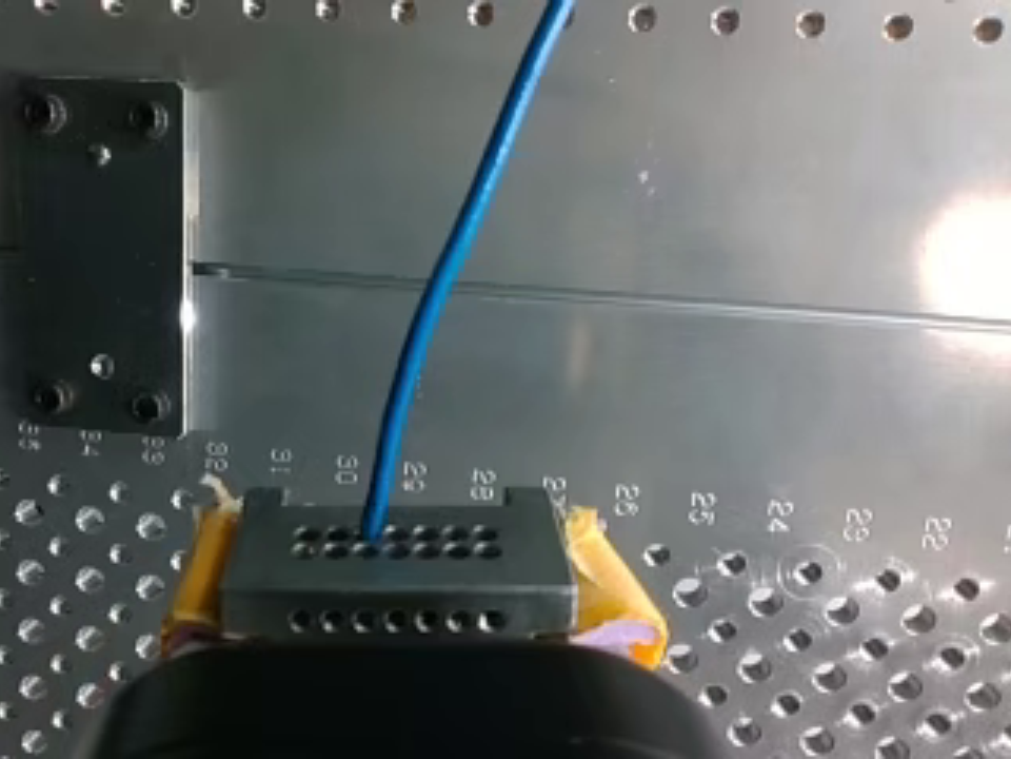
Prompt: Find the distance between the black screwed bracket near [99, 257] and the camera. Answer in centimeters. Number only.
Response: 27.3

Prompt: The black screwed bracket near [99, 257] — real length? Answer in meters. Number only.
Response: 0.097

